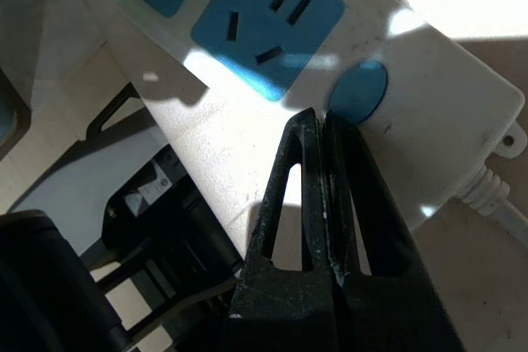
Suppose a calibration error shifted a marker from the small round blue button located at (357, 93) to the white power strip. In which direction is the shift, left or right?
Answer: Right
Which direction, right or left, would a camera pan that heads toward the white power strip?
Answer: Right
Would pulling the small round blue button located at (357, 93) to the right bring it closer to the centre of the photo?
Answer: No
